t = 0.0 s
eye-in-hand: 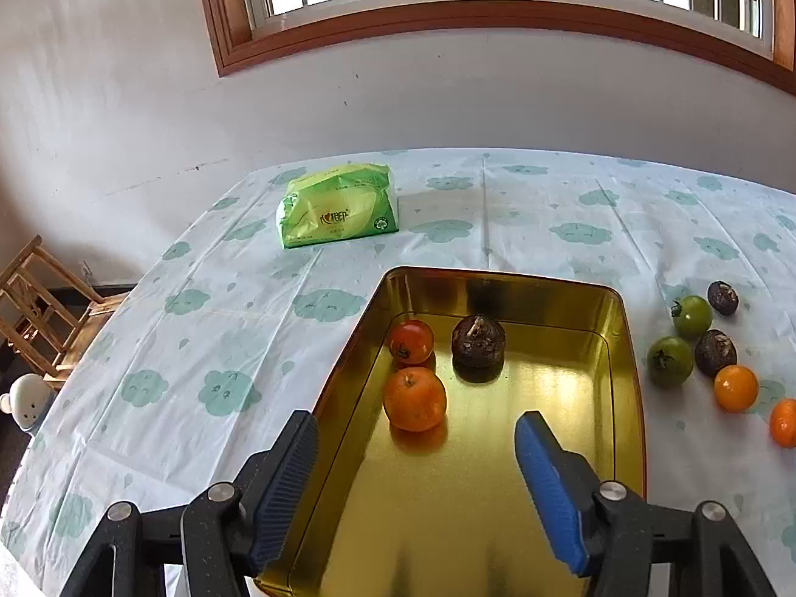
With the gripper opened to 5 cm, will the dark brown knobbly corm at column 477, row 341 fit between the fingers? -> yes
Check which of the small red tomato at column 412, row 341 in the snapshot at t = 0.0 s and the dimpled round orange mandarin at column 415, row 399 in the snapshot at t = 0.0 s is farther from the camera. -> the small red tomato
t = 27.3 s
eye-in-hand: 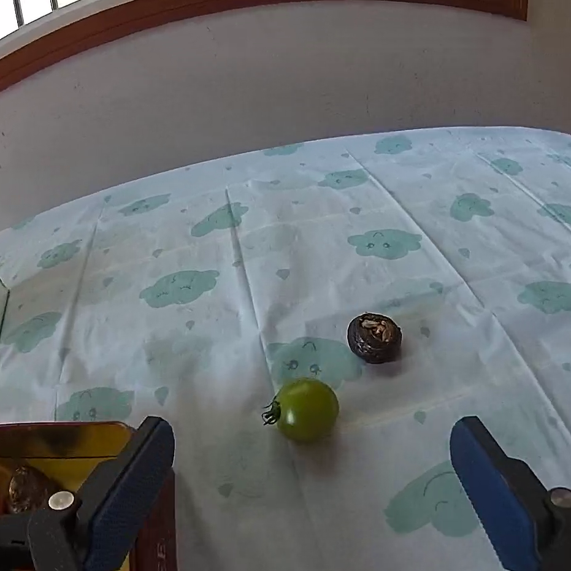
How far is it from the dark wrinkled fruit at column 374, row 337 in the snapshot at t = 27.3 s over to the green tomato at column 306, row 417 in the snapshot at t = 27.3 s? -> 7.3 cm
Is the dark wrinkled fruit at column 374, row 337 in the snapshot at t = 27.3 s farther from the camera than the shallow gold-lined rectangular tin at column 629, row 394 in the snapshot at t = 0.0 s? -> yes
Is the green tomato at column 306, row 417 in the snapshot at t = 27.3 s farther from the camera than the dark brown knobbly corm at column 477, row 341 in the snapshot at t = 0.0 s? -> no
